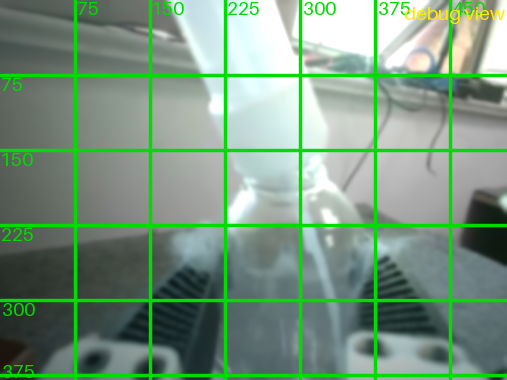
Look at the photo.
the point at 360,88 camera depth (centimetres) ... 61.5
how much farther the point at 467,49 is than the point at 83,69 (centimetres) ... 60.8
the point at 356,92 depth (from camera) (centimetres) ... 62.0
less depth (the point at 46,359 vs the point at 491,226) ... point at 46,359
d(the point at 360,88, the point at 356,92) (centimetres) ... 0.9
